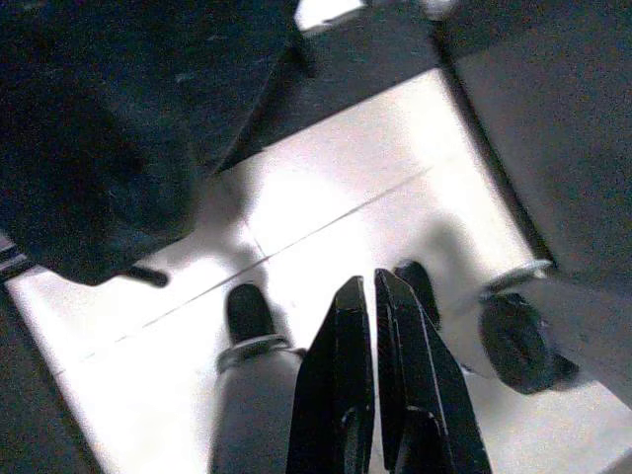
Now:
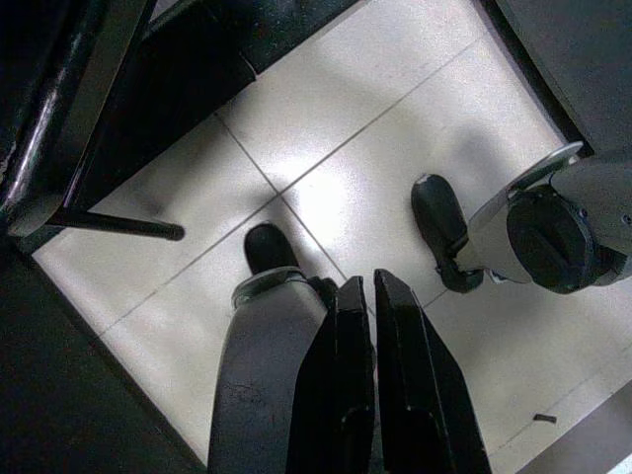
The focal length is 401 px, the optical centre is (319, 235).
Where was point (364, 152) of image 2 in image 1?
[351, 231]
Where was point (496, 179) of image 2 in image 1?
[468, 273]
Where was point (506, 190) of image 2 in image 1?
[480, 289]
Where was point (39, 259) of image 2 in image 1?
[11, 288]
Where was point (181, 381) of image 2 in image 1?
[132, 436]
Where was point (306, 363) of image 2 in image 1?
on the gripper
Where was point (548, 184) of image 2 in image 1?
[517, 293]
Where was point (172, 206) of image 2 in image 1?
[161, 255]
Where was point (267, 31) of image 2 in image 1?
[280, 111]
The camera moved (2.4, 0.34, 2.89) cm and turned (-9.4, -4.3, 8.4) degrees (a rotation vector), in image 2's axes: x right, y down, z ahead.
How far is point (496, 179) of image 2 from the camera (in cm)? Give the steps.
Same point in image 1: (468, 273)
Lens distortion: small
Corrected for the turn = (468, 273) rotated by (9.4, 4.3, -8.4) degrees = (503, 182)
Parallax in x = 503 - 496 = 7 px, too small to triangulate
Estimated depth: about 63.6 cm
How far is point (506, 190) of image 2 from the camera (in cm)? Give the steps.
Same point in image 1: (480, 289)
Lens distortion: small
Corrected for the turn = (480, 289) rotated by (9.4, 4.3, -8.4) degrees = (517, 197)
Parallax in x = 517 - 506 = 11 px
Pixels from centre = 517 - 319 = 198 px
Depth = (focal length * move right - pixels from centre * move ahead) / parallax = (401 * 2.4 - 198 * 2.89) / 11 = (962.4 - 572.22) / 11 = 390.18 / 11 = 35.5 cm
